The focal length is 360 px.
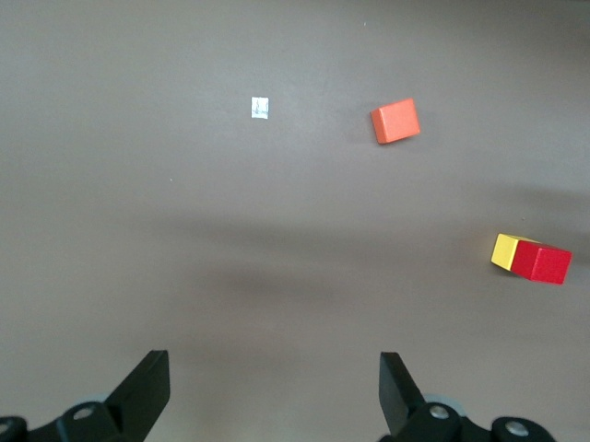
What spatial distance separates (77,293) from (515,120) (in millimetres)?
742

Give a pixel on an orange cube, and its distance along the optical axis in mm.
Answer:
[396, 121], 496 mm

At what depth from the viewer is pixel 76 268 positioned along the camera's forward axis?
1.853ft

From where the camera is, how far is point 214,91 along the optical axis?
520 mm

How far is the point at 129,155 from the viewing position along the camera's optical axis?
53.4cm

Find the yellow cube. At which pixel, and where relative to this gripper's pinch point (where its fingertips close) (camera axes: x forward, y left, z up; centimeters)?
[503, 250], offset (39.3, -33.3, 2.2)

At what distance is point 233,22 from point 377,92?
0.229 meters

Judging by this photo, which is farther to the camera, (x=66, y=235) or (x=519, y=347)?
(x=519, y=347)

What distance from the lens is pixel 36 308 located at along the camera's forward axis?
22.66 inches

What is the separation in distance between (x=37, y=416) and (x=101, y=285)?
0.271 m

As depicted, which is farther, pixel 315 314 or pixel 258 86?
pixel 315 314

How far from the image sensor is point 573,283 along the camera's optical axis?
601 millimetres

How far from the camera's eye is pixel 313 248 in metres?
0.572

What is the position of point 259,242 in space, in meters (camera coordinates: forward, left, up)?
(0.567, 0.061, -0.028)

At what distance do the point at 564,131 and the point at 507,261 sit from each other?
0.221 metres

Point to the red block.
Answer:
(541, 263)

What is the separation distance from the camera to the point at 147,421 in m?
0.127

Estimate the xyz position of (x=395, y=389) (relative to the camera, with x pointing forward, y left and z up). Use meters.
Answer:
(0.123, -0.034, -0.057)

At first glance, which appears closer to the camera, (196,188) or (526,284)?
(196,188)

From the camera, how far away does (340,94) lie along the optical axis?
0.527 meters
